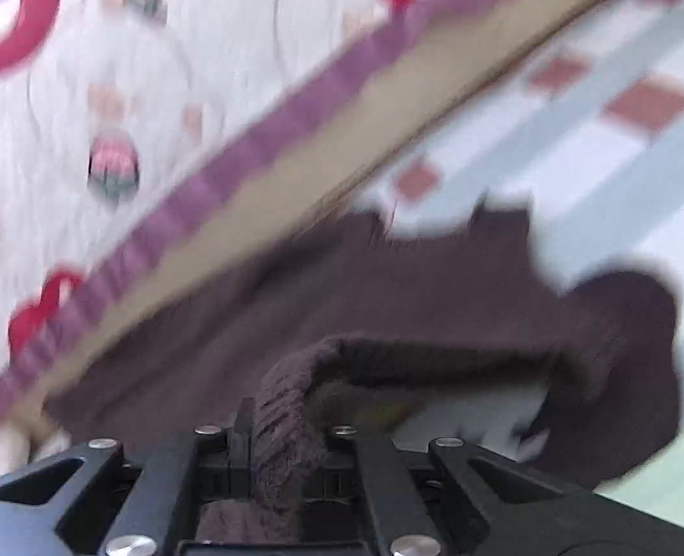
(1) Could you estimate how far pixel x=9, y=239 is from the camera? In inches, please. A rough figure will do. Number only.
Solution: 19
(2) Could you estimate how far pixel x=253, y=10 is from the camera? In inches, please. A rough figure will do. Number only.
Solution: 17
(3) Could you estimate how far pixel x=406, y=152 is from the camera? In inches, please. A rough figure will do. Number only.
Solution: 20
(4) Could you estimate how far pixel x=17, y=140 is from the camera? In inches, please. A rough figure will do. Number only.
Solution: 17
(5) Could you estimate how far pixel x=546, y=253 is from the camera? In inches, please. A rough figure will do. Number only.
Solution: 12
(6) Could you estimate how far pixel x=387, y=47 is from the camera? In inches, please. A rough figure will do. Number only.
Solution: 18
